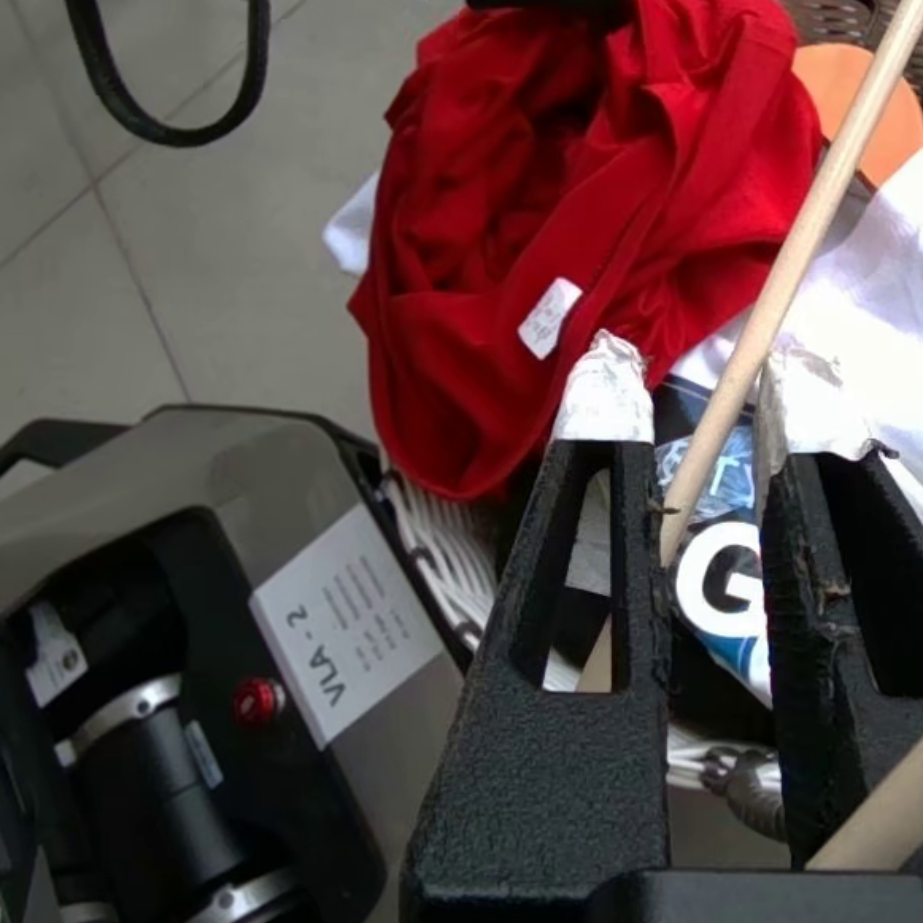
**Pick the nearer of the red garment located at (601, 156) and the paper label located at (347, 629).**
the red garment

